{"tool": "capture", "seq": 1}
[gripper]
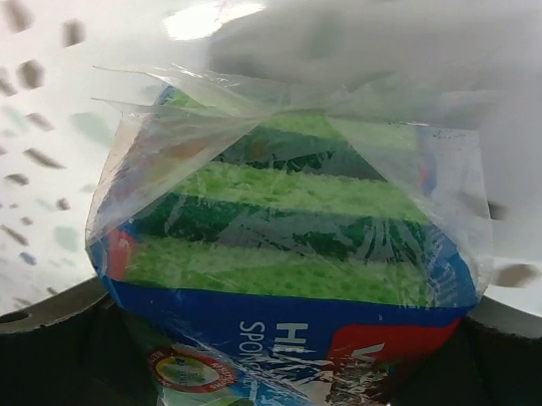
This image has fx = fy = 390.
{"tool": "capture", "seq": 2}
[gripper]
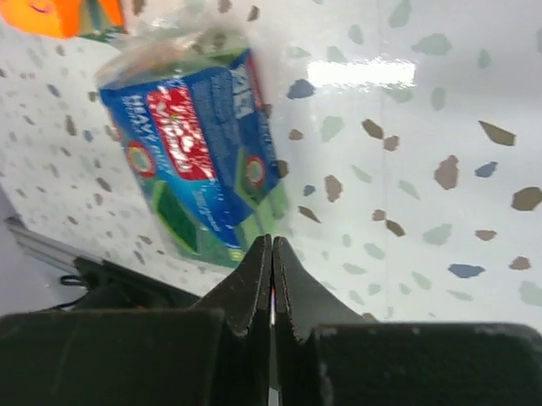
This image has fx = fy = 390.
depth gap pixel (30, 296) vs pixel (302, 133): 470 mm
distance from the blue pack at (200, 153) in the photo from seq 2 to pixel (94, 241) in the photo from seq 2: 368 mm
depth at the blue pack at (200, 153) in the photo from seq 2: 209 mm
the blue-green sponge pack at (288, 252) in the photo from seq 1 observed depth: 72 mm
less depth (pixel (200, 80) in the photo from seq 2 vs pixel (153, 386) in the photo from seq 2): pixel (153, 386) in the photo from seq 2
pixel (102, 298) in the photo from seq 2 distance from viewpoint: 488 mm
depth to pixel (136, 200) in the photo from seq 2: 397 mm
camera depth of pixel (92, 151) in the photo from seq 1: 165 mm
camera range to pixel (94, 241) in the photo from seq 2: 513 mm
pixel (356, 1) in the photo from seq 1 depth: 94 mm
